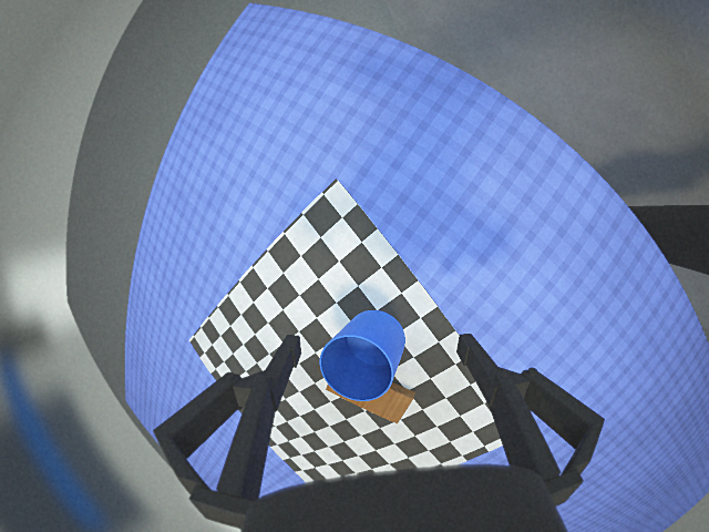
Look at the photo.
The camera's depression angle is 69 deg.
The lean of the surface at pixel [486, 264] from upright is 90 deg.
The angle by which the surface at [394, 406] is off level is 0 deg.
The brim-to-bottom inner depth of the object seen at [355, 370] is 53 mm.
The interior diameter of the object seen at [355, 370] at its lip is 52 mm.
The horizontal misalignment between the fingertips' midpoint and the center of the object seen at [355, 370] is 44 mm.
